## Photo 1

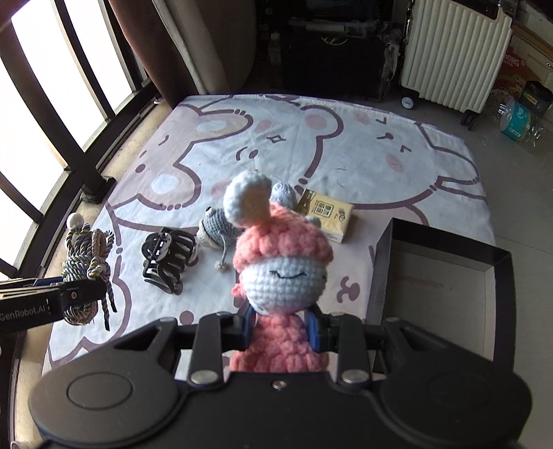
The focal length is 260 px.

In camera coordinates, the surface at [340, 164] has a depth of 41.7 centimetres.
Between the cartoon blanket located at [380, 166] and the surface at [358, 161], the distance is 3.8 centimetres.
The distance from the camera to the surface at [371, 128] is 46.4 centimetres.
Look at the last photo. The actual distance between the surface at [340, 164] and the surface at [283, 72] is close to 56.2 centimetres.
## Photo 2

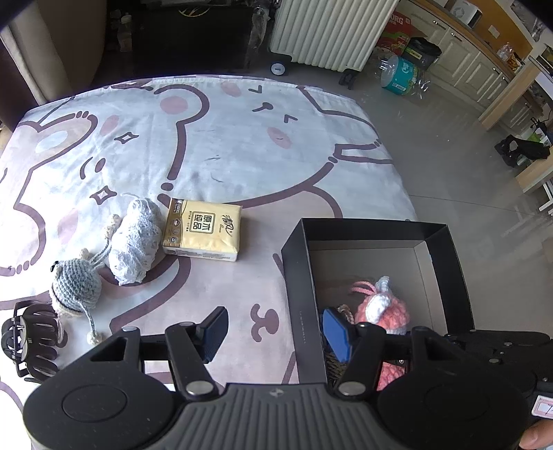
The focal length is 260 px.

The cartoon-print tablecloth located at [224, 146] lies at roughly 31.8 centimetres from the camera.
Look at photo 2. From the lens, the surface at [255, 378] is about 22.0 centimetres away.
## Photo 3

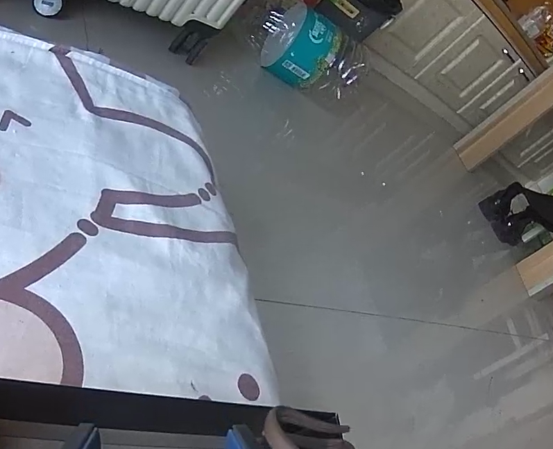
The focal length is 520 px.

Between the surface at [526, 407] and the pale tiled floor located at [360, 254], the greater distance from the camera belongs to the surface at [526, 407].
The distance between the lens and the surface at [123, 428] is 21.9 centimetres.
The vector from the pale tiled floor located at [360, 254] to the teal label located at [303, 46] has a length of 44.8 centimetres.
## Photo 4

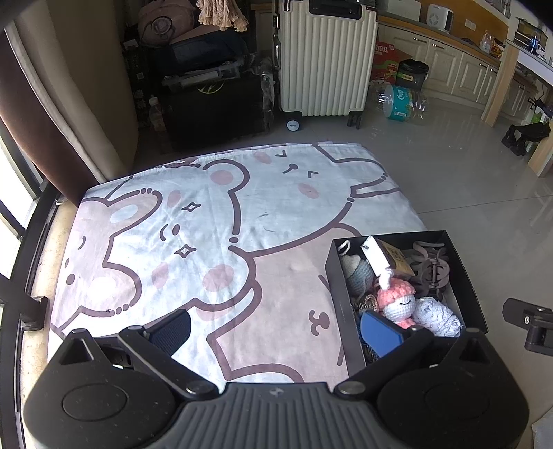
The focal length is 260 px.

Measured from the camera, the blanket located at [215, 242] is 41.1 centimetres away.
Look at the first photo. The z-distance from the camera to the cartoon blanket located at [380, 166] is 41.4 centimetres.
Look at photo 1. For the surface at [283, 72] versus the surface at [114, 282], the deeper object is the surface at [283, 72].
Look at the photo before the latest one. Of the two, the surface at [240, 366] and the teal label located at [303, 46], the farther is the teal label located at [303, 46].
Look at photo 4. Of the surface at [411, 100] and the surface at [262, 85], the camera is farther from the surface at [411, 100].
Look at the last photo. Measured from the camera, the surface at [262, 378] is 29.4 centimetres away.
